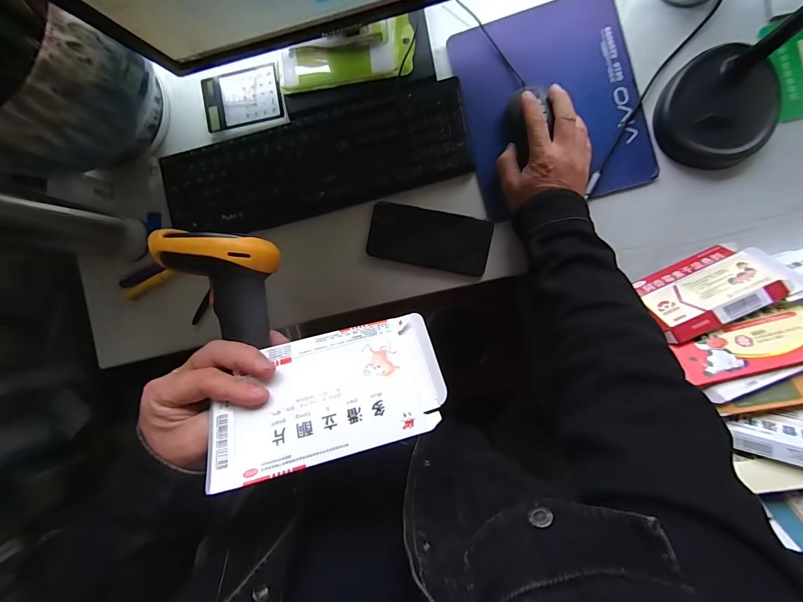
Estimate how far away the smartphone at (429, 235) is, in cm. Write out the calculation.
Edges: (369, 226), (489, 249)
True size across the view ≈ 16.3 cm
Size in pixels = √((489 - 369)² + (249 - 226)²) = 122 px
Focal length ≈ 350 px
Depth = focal length · true size / size in pixels = 350 · 16.3 / 122 = 46.8 cm
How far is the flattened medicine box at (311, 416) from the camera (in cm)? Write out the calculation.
Edges: (209, 431), (438, 364)
True size across the view ≈ 17.5 cm
Size in pixels = √((438 - 209)² + (431 - 364)²) = 239 px
Depth = focal length · true size / size in pixels = 350 · 17.5 / 239 = 25.6 cm
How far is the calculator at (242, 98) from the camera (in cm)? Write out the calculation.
Edges: (204, 106), (280, 89)
True size across the view ≈ 11.0 cm
Size in pixels = √((280 - 204)² + (106 - 89)²) = 78 px
Depth = focal length · true size / size in pixels = 350 · 11.0 / 78 = 49.4 cm
